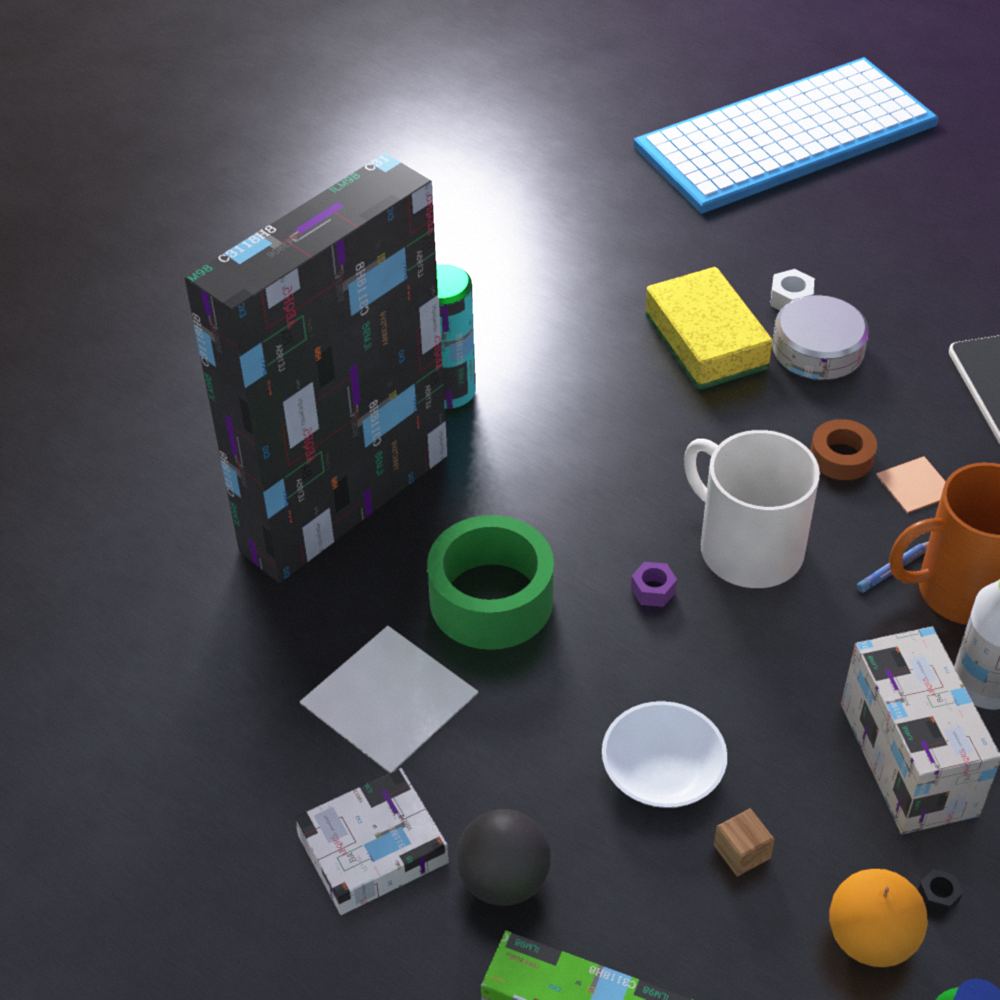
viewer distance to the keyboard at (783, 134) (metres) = 1.77
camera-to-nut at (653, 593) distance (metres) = 1.37
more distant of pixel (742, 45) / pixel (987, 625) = pixel (742, 45)
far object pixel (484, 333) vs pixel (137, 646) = pixel (484, 333)
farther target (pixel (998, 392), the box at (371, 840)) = pixel (998, 392)
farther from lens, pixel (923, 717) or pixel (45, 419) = pixel (45, 419)
